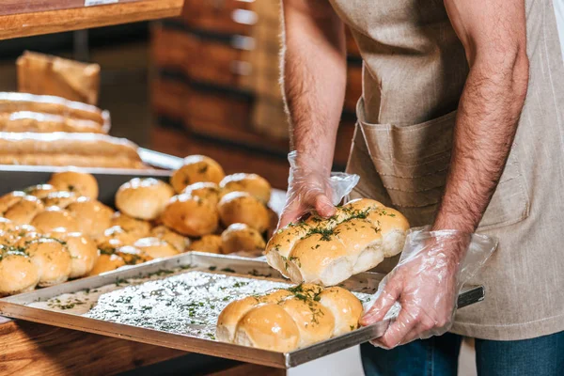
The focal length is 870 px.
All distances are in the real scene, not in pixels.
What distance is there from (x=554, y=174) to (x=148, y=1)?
3.85 feet

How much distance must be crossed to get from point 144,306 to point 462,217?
2.45 feet

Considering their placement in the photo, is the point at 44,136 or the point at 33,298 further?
the point at 44,136

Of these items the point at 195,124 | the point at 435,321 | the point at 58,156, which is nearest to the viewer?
the point at 435,321

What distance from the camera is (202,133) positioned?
7086mm

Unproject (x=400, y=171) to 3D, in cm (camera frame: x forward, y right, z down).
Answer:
(231, 32, -4)

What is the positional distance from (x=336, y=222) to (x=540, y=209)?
1.73ft

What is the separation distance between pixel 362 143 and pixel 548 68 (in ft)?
1.93

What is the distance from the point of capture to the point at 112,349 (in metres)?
2.27

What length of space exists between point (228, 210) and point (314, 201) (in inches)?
35.2

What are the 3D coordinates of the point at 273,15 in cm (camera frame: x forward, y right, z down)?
(600, -6, -119)

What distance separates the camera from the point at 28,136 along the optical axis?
3477 millimetres

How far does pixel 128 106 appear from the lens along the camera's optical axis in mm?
10008

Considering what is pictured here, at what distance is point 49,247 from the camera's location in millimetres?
2262

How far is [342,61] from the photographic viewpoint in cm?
256

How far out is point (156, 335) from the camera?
1.68 metres

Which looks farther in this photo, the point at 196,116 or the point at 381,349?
the point at 196,116

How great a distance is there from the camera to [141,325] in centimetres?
180

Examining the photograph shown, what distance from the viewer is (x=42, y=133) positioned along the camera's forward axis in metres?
3.59

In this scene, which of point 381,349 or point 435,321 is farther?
point 381,349

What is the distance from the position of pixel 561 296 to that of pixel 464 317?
25 centimetres

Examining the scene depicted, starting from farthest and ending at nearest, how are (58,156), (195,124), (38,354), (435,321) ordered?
(195,124) > (58,156) > (38,354) > (435,321)

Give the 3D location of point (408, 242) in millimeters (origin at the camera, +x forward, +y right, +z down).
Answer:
(1915, 279, 119)
